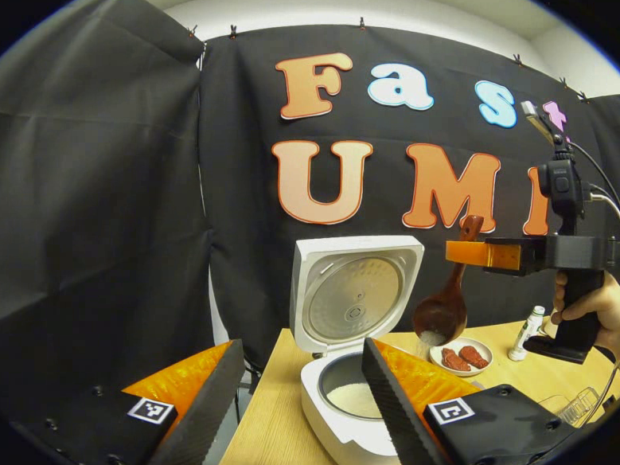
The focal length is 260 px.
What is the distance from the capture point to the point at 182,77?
2.262ft

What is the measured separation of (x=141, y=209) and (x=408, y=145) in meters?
0.841

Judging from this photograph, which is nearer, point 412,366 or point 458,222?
point 412,366

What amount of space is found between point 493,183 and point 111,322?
49.08 inches

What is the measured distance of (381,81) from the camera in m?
0.719

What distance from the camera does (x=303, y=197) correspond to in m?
0.846

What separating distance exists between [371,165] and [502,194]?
0.495 meters

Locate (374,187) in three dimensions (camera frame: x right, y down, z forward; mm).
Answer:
(206, -164, 785)

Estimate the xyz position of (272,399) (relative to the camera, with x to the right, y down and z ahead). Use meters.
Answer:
(-0.080, 0.417, 0.445)

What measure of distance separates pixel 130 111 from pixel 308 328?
2.530ft

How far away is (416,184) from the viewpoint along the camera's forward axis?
0.754 m

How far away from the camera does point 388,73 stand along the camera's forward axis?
0.708m

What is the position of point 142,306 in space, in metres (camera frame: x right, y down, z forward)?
(-0.476, 0.237, 0.583)

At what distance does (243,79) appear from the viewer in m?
0.804

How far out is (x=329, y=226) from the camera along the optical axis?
2.781 ft

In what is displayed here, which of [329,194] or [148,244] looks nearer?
[148,244]

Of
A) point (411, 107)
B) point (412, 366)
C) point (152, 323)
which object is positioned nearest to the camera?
point (412, 366)

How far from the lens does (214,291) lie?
3.108ft

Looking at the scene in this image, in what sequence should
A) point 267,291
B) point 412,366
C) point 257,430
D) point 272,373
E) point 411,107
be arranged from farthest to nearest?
point 267,291 > point 411,107 > point 272,373 > point 257,430 > point 412,366

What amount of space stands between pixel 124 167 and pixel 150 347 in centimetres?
59.2

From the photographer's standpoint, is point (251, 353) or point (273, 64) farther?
point (251, 353)

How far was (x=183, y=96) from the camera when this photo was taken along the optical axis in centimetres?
71.9

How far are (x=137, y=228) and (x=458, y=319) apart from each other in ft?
2.444
